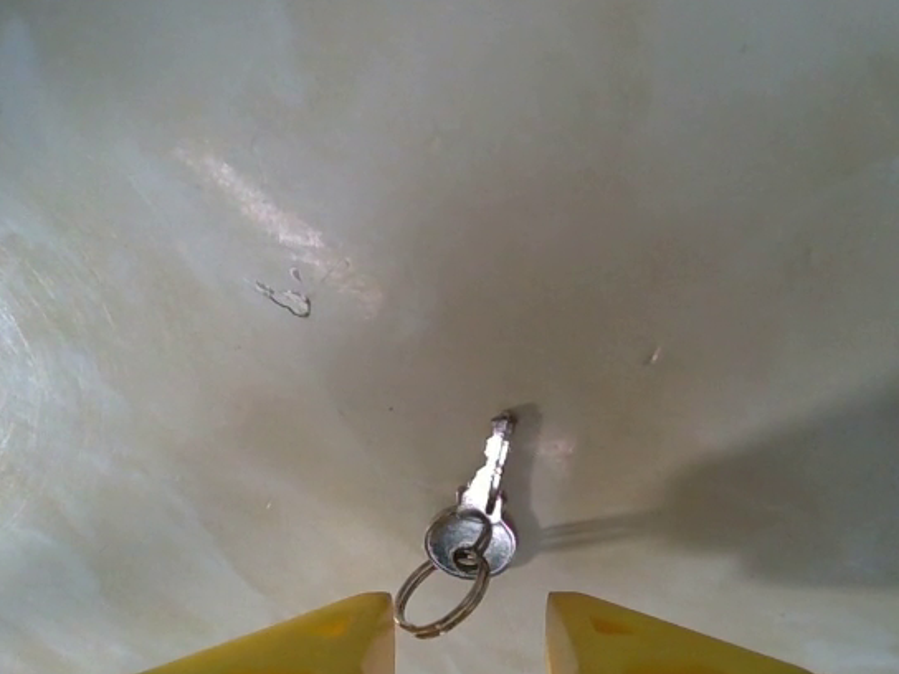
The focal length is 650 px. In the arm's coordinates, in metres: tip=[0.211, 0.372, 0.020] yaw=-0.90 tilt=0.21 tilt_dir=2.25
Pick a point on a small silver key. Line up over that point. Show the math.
Small silver key: at (456, 529)
Going straight down, the gripper lands at: (480, 584)
Offset right in the image ≈ -0.003 m
Offset up in the image ≈ 0.010 m
Image right, in the arm's axes = (cos(yaw), sin(yaw)) = (cos(-0.90), sin(-0.90)) = (0.622, -0.783)
Image up, in the arm's axes = (-sin(yaw), cos(yaw)) = (0.783, 0.622)
Move = offset right · image right + offset up · image up = -0.003 · (0.622, -0.783) + 0.010 · (0.783, 0.622) = (0.006, 0.009) m
New position = tip + move = (0.211, 0.372) + (0.006, 0.009) = (0.217, 0.381) m
Distance to move = √(0.006² + 0.009²) = 0.011 m
Lined up to begin with (within 0.02 m)? 0.011 < 0.02, so yes
